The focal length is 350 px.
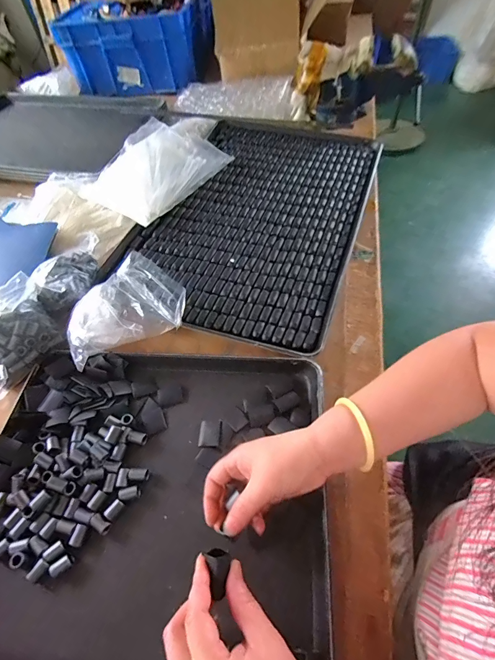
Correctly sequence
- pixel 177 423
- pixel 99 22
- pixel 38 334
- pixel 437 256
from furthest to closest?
pixel 437 256 > pixel 99 22 > pixel 38 334 > pixel 177 423

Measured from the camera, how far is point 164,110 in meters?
0.98

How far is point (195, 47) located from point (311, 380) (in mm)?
1198

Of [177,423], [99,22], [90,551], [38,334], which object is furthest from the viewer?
[99,22]

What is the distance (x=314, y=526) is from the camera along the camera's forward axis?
14.34 inches

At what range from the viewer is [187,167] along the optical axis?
0.71 metres

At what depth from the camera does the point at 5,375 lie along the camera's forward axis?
469 mm

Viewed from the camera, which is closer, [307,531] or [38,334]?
[307,531]

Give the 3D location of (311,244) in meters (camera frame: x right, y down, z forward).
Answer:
(0.111, -0.148, 0.603)

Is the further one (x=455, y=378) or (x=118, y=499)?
(x=118, y=499)

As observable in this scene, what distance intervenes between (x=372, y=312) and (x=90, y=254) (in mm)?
473

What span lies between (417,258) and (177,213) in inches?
52.25

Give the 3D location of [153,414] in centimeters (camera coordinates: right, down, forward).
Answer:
(-12.2, 10.9, 45.0)

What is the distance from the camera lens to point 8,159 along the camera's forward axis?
961mm

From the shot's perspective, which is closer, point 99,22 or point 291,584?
point 291,584

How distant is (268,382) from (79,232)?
1.577ft

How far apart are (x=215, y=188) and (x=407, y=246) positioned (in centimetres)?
127.1

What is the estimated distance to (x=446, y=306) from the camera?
1.49m

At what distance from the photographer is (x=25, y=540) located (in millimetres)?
367

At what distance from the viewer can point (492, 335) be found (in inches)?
13.40

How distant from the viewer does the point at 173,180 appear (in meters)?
0.68

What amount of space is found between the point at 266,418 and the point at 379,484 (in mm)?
148

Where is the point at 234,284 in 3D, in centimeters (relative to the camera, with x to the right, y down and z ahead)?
(-2.1, -7.4, 56.1)
